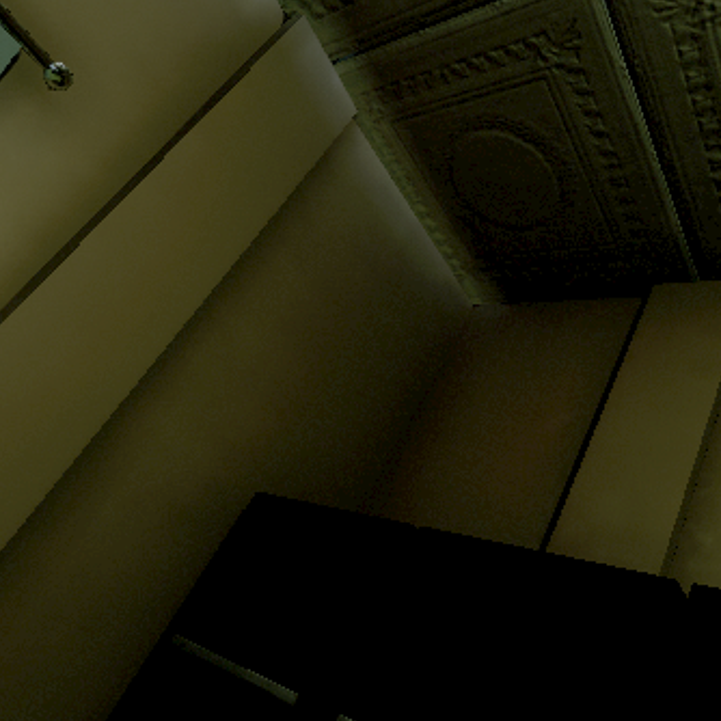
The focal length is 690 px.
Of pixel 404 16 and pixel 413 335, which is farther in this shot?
pixel 413 335

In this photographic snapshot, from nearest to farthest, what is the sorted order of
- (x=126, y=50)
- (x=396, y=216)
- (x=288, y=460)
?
(x=126, y=50) → (x=288, y=460) → (x=396, y=216)

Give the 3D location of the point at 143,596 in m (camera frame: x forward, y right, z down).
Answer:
(1.77, -0.53, 0.59)

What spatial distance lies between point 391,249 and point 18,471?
131cm

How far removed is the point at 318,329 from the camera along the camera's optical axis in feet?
7.07

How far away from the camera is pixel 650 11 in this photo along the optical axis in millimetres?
1513

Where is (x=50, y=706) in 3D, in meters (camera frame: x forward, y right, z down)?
(1.63, -0.69, 0.79)

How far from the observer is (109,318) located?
1.68 meters

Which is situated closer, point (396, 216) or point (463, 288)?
point (396, 216)

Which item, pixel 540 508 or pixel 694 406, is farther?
pixel 540 508

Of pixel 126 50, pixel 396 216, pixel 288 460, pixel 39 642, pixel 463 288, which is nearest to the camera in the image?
pixel 39 642

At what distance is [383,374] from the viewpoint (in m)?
2.34

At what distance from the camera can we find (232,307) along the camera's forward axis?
6.41 ft

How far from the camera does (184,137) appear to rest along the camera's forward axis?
1797 millimetres

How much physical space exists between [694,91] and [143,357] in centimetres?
145

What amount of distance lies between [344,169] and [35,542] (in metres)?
1.35

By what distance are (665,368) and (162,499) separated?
1.39 metres

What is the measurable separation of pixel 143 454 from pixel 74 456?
18 centimetres

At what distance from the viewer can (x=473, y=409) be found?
7.46 ft

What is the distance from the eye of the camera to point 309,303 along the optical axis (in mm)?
2133

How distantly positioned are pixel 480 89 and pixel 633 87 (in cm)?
42

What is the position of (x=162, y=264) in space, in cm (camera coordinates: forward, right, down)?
(177, -46, -22)

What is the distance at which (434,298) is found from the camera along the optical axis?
2520 mm
